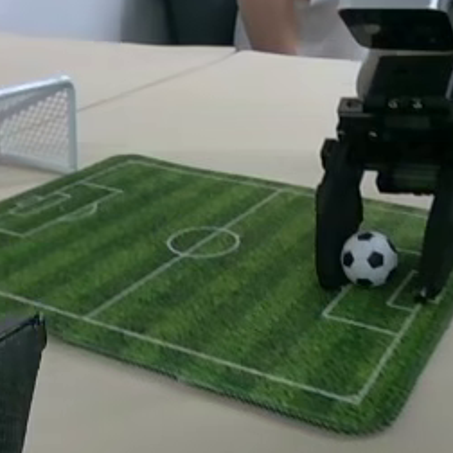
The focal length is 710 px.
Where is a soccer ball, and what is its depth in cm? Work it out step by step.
Location: (369, 259)
Endpoints: (342, 259), (398, 259)
Size in the image = 398 − 342 = 56 px
Real size ≈ 2.2 cm
Distance from the camera = focal length × real size ÷ size in the image = 710 × 2.2 ÷ 56 = 27.9 cm
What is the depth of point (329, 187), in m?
0.29
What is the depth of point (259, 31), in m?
1.03
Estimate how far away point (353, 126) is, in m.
0.29
